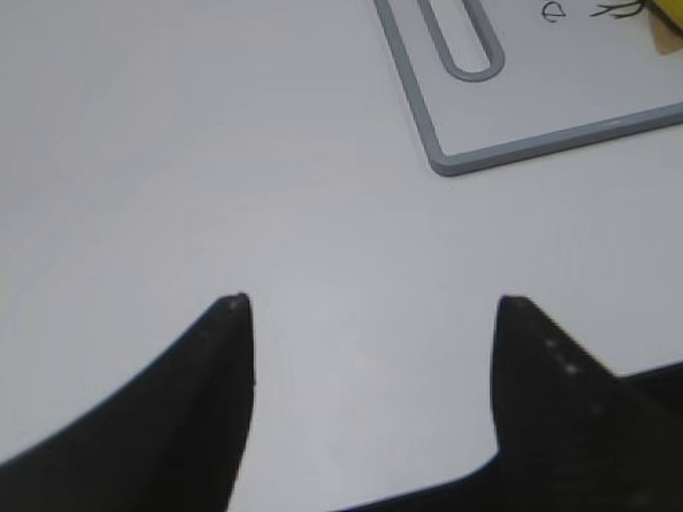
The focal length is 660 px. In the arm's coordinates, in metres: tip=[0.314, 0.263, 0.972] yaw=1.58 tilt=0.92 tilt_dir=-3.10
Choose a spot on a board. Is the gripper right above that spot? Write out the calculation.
Board: pixel (517, 95)
Where the gripper would land: (382, 490)
Offset right in the picture ≈ 0.086 m
Offset up in the picture ≈ 0.217 m
Picture right, in the arm's axes = (cos(yaw), sin(yaw)) = (cos(1.58), sin(1.58)) = (-0.009, 1.000)
Picture up, in the arm's axes = (-sin(yaw), cos(yaw)) = (-1.000, -0.009)
Move = offset right × picture right + offset up × picture up = 0.086 × (-0.009, 1.000) + 0.217 × (-1.000, -0.009) = (-0.218, 0.084) m
Target = tip + move = (0.314, 0.263) + (-0.218, 0.084) = (0.096, 0.347) m
Length of the move = √((-0.218)² + 0.084²) = 0.234 m
Lined up (within 0.02 m)? 0.234 ≥ 0.02, so no
